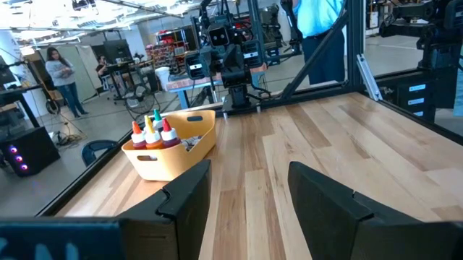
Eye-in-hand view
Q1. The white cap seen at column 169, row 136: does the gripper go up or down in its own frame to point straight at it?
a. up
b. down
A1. b.

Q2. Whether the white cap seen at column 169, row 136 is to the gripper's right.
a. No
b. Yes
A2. a.

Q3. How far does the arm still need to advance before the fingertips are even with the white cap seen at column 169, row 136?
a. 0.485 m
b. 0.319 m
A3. b.

